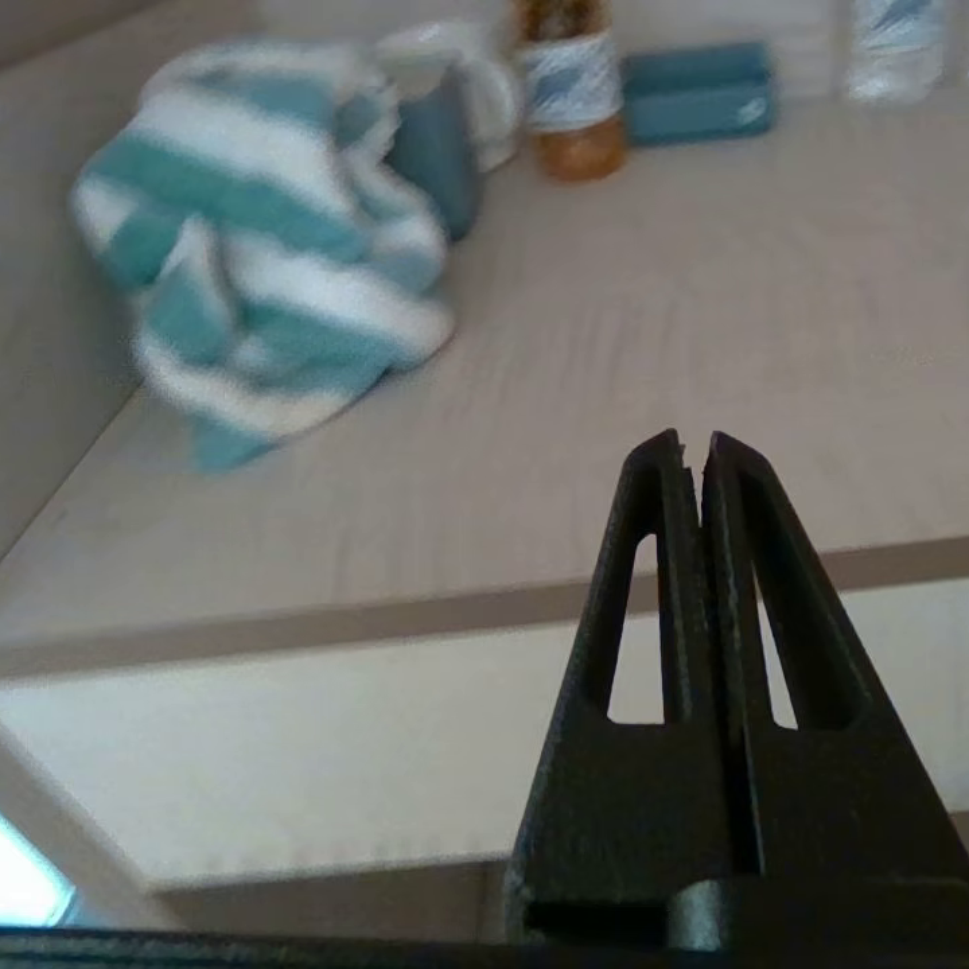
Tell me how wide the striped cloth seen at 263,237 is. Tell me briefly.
Just about 140 millimetres.
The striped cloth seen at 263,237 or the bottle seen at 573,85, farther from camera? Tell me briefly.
It's the bottle.
